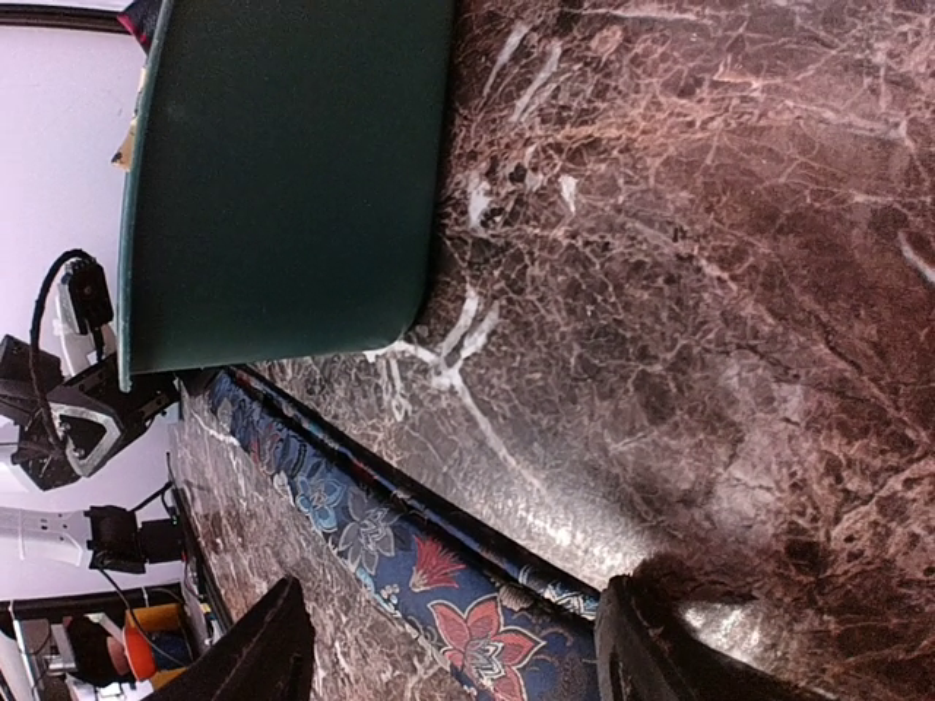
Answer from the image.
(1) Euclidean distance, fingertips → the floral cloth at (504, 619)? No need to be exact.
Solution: 27 mm
